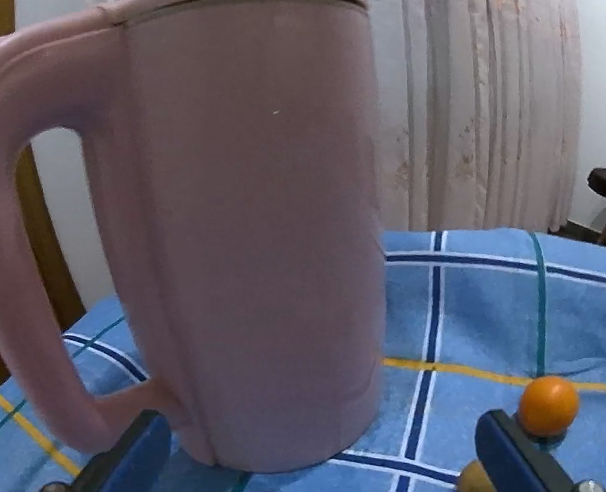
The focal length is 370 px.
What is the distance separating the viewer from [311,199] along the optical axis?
12.2 centimetres

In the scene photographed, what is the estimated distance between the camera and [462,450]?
156 millimetres

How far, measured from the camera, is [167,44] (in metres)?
0.089

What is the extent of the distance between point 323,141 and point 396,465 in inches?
5.97

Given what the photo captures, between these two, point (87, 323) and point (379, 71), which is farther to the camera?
point (379, 71)

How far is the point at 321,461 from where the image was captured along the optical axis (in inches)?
6.49

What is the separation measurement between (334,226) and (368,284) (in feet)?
0.125

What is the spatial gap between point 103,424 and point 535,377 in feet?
0.780

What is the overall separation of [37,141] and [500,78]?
60.11 inches

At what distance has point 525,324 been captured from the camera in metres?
0.205

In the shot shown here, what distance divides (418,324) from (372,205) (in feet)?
0.413

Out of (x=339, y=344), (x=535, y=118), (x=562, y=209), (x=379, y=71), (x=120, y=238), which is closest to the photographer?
(x=120, y=238)

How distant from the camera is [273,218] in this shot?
0.118 m

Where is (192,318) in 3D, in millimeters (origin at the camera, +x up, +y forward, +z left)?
(-25, 125, 40)

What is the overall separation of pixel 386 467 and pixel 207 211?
145 millimetres

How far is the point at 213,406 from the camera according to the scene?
0.143 metres

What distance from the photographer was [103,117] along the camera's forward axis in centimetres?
9.7

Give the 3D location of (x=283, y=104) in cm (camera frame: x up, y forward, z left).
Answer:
(4.3, 10.6, 0.6)

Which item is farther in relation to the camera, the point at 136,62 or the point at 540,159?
the point at 540,159

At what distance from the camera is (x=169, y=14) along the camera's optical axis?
0.085 m

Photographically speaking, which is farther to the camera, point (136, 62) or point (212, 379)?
point (212, 379)

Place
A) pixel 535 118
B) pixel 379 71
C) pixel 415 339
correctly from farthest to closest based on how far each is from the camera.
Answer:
pixel 535 118
pixel 379 71
pixel 415 339

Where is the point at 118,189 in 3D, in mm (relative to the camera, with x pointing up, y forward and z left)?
(20, 109, 60)
